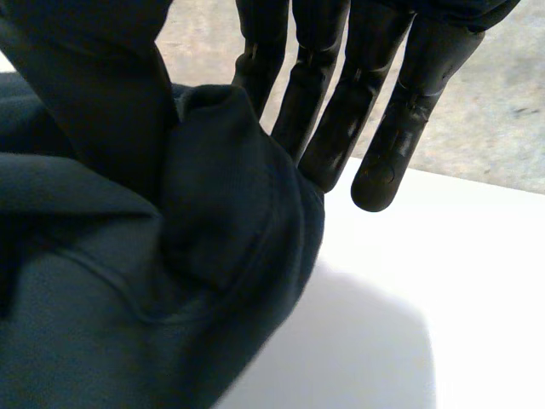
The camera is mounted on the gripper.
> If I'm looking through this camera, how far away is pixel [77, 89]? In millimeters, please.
55mm
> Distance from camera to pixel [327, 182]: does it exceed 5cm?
Yep
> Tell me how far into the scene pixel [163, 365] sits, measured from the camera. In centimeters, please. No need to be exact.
6cm
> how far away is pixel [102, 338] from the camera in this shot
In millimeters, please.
52mm
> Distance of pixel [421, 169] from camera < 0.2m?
Nope
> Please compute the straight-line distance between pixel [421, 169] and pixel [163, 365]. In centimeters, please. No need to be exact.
54cm
